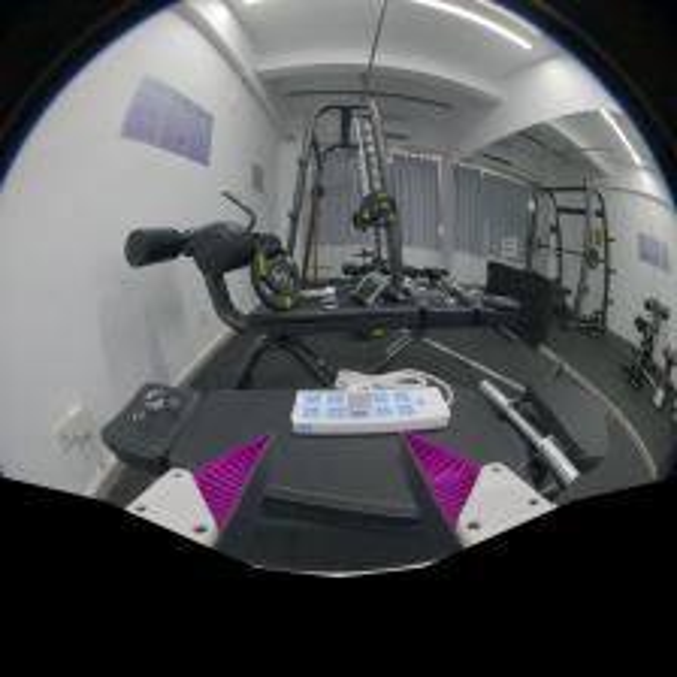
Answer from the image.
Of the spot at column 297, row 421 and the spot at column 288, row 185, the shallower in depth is the spot at column 297, row 421.
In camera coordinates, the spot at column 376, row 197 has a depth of 78.2in.
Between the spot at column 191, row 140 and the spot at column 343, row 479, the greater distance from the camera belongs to the spot at column 191, row 140.
